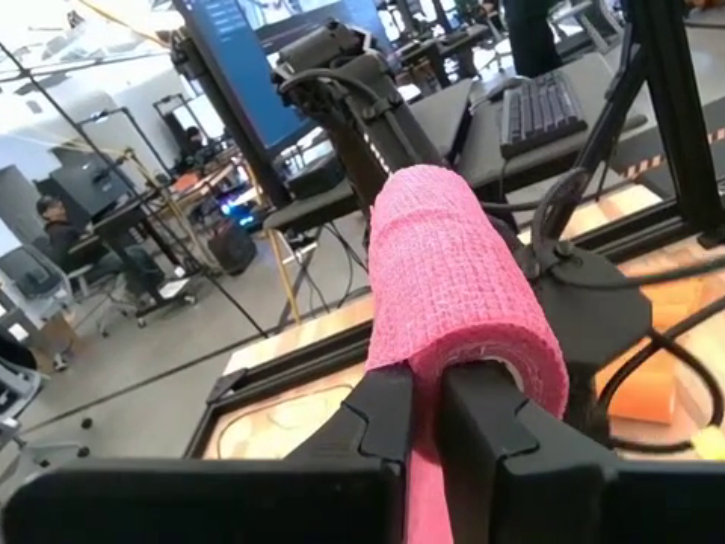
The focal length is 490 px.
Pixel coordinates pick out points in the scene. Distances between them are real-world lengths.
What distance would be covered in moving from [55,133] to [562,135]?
203.92 inches

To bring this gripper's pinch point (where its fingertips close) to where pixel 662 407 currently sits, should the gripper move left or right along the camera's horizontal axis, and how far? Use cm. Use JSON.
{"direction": "right", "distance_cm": 23.8}

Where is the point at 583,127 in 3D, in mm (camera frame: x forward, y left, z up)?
(867, -400, 260)

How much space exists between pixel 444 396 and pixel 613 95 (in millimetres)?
551

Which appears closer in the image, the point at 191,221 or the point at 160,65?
the point at 191,221

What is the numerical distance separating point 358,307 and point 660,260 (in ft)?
1.51

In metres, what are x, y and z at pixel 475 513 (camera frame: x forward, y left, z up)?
(0.070, -0.016, -0.035)

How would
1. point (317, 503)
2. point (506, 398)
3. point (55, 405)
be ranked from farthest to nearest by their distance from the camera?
point (55, 405) → point (506, 398) → point (317, 503)

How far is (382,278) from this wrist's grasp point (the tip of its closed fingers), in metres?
0.02

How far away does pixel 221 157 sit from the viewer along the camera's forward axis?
15.364 ft

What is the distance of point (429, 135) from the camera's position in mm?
1083

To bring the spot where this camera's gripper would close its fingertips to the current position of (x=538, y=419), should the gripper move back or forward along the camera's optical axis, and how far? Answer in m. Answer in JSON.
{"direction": "back", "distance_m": 0.043}

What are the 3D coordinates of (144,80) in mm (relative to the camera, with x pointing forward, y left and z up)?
(4753, 2088, 1831)

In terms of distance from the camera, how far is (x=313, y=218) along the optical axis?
3.593 feet

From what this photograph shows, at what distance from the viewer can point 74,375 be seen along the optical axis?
4462mm

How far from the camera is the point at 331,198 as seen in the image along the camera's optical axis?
106.3 cm

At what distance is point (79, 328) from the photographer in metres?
5.01

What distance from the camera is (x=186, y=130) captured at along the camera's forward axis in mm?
4963

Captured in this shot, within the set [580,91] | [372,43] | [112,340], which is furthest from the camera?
[112,340]

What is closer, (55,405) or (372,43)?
(372,43)

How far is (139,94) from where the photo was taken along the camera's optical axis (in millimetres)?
4731

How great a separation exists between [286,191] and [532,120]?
1.832 ft

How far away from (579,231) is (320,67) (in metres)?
0.47

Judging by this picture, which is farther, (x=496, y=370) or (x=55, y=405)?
(x=55, y=405)

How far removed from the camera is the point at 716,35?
359.2 centimetres

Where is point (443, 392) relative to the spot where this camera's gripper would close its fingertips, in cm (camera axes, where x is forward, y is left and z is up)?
(-2.5, 0.0, -0.1)

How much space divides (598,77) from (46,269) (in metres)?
4.89
